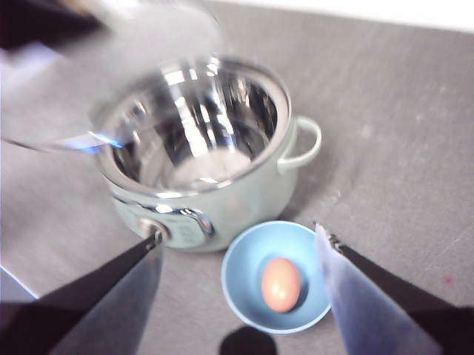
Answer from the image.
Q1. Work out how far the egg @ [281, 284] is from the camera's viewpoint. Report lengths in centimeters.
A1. Seen from the camera, the egg @ [281, 284] lies at a depth of 35.1 cm.

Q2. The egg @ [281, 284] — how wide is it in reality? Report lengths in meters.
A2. A gripper closing on the egg @ [281, 284] needs an opening of about 0.043 m.

